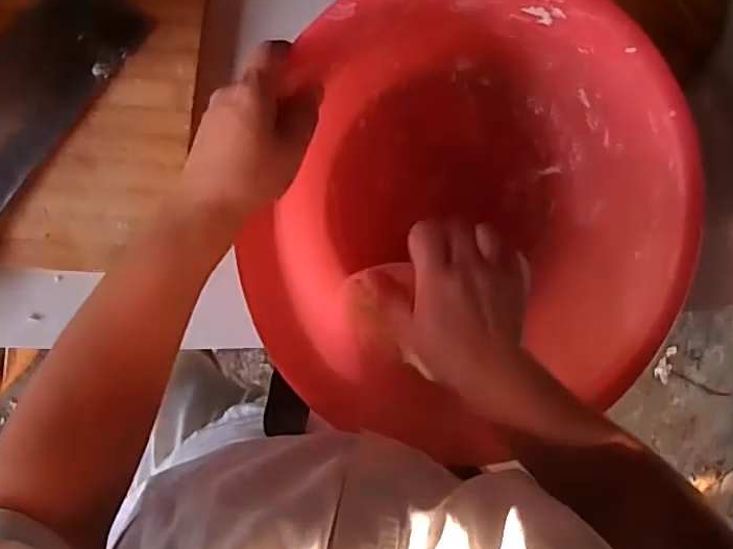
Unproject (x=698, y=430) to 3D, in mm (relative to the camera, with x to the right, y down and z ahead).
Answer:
(1013, 504, 1744)

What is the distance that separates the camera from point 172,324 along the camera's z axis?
0.33 m

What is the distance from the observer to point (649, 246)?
1.693 feet

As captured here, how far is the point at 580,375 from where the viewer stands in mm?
502

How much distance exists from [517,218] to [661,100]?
6.97 inches

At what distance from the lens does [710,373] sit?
5.618ft

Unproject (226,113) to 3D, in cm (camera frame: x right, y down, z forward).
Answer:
(-7.9, -9.0, 34.8)

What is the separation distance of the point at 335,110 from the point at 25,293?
301 millimetres

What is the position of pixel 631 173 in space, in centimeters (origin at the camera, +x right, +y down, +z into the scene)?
(23.4, -8.6, 52.6)

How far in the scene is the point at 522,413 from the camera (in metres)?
0.39

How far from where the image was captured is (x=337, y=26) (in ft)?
1.25

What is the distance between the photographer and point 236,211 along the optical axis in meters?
0.34

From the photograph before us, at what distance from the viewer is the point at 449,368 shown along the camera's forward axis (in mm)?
423

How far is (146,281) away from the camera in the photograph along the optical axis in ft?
1.04
